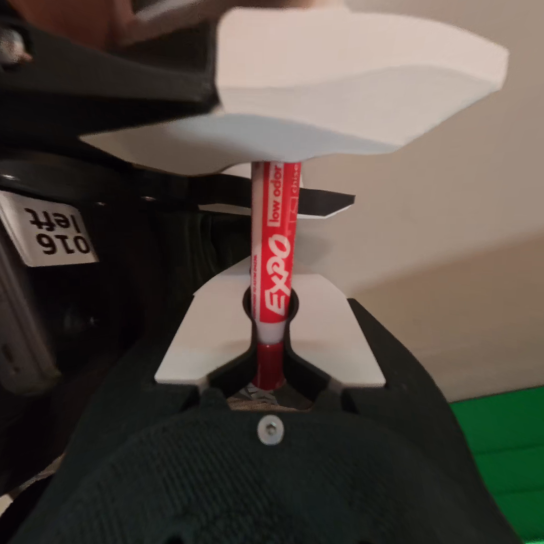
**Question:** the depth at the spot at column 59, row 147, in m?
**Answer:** 0.062

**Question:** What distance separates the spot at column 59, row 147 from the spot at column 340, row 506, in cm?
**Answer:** 10.5

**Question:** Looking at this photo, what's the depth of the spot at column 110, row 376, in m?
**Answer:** 0.065

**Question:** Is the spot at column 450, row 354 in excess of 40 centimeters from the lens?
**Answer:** no

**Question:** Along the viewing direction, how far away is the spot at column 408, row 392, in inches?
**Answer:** 2.4

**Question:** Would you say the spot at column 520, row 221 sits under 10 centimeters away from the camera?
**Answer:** no

